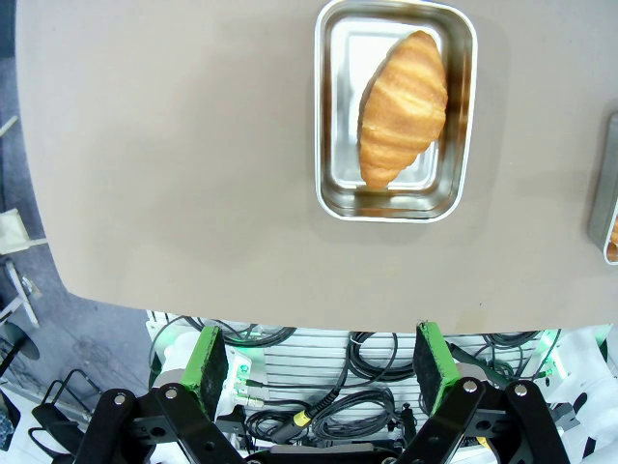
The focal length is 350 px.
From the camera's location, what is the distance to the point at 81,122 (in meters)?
0.325

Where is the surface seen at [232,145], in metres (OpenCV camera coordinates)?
(-0.075, -0.090, 0.332)

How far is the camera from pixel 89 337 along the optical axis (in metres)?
1.823

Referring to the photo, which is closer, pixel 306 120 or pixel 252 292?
pixel 306 120

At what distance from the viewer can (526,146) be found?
12.08 inches

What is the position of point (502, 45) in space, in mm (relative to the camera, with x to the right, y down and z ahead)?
(184, -181, 262)

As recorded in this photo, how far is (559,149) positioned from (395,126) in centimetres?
20.5

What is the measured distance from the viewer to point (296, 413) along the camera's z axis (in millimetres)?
737

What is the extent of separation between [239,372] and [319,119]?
0.523m

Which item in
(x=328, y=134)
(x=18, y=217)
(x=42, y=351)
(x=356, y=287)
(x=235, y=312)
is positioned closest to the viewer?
(x=328, y=134)

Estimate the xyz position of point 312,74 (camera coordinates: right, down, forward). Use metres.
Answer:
(0.003, -0.147, 0.296)

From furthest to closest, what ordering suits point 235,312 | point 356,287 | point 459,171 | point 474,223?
point 235,312 → point 356,287 → point 474,223 → point 459,171

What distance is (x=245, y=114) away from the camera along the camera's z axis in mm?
317

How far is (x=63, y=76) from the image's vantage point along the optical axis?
29.9 centimetres

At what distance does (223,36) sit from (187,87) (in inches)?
2.41

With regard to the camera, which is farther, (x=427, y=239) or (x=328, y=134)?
(x=427, y=239)

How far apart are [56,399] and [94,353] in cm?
89.9

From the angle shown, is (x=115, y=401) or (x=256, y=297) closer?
(x=115, y=401)

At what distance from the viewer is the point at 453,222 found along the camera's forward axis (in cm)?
35.5

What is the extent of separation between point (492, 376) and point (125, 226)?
27.81 inches

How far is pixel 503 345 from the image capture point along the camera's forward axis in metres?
0.609

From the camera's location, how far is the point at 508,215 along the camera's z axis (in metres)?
0.345

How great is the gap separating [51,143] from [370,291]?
1.419ft
